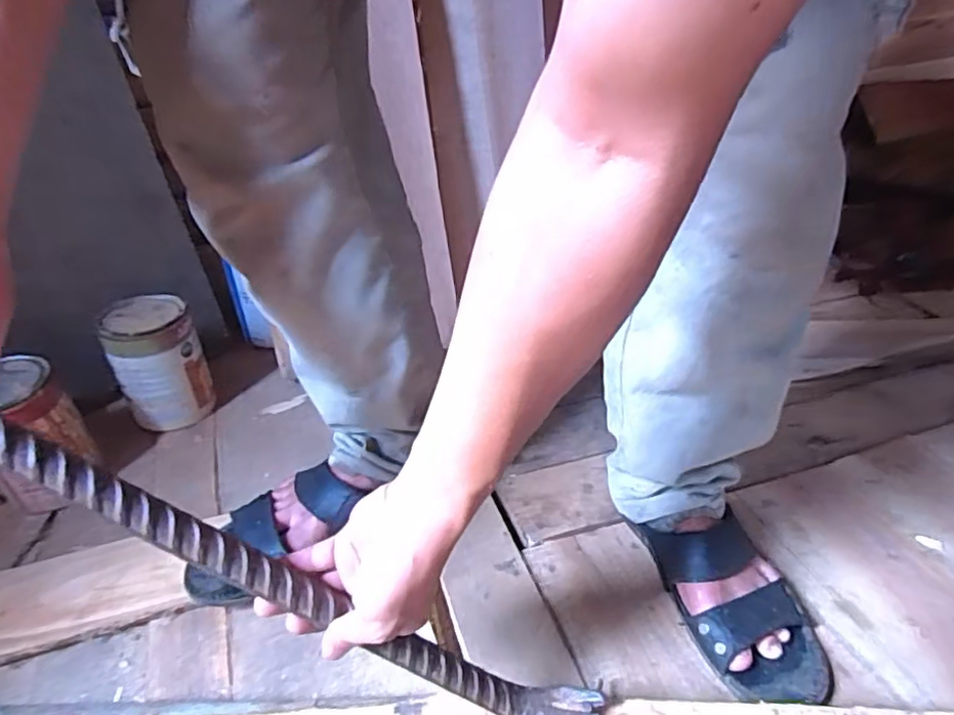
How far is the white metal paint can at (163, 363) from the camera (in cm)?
76.7
